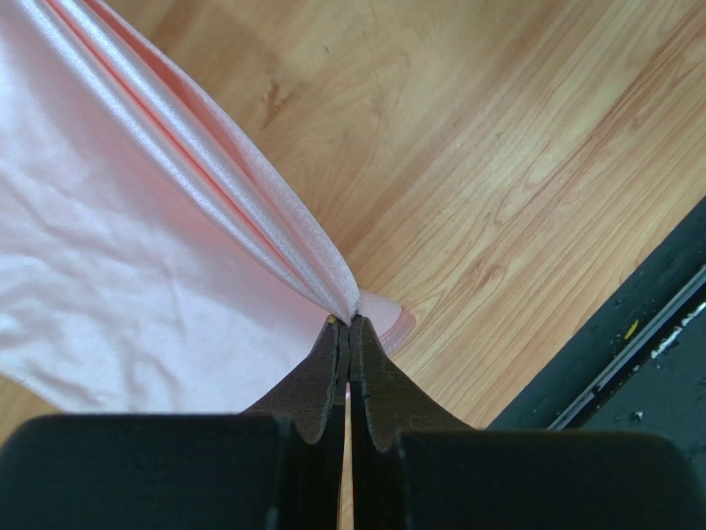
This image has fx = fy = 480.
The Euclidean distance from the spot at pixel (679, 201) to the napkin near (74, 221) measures 31.9 cm.
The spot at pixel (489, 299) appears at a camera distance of 26.0 cm.
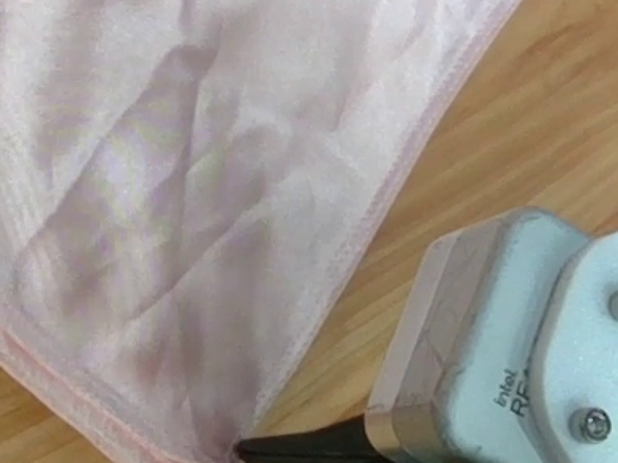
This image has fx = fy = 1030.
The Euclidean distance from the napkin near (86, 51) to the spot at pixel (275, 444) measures 12.1 cm.
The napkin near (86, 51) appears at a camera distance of 26.2 cm.
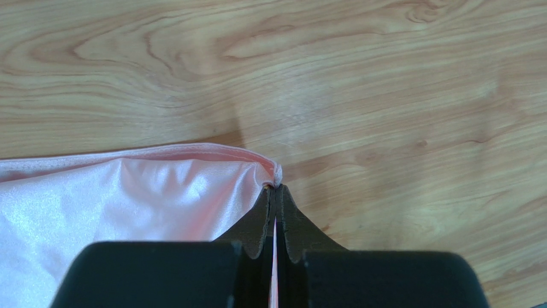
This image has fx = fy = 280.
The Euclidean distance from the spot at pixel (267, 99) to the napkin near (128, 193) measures 11.3 cm.
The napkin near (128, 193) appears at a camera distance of 18.7 cm.
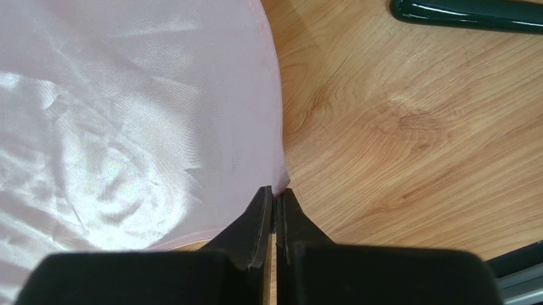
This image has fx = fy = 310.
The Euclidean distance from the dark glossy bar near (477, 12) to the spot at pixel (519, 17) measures 1.7 cm.
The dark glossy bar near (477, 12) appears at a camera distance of 13.7 cm.
